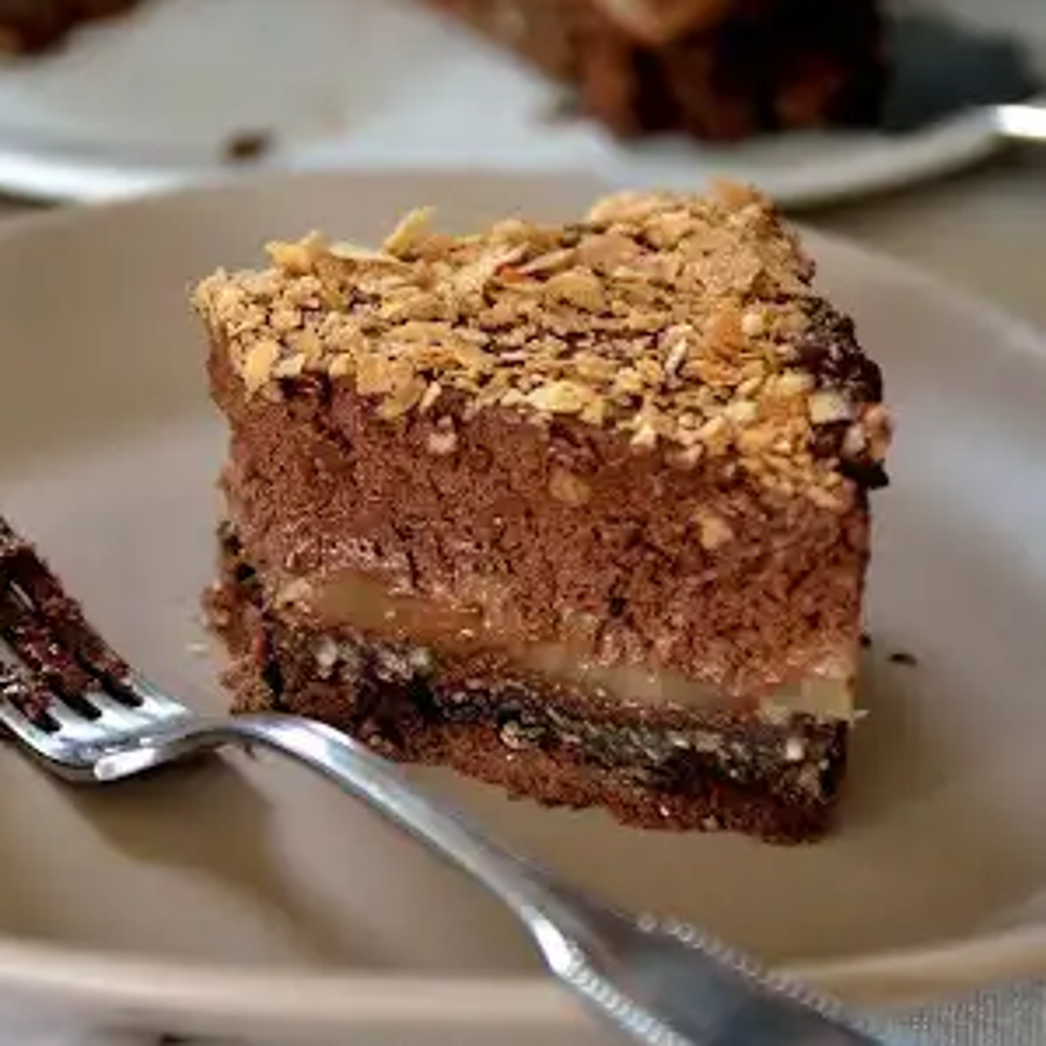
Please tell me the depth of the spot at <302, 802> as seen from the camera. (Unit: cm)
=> about 55 cm
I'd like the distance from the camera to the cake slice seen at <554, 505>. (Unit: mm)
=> about 554 mm
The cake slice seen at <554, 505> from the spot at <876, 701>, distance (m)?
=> about 0.05 m
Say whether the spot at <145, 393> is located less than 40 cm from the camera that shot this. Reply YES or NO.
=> NO
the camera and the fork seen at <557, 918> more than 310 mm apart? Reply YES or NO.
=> YES
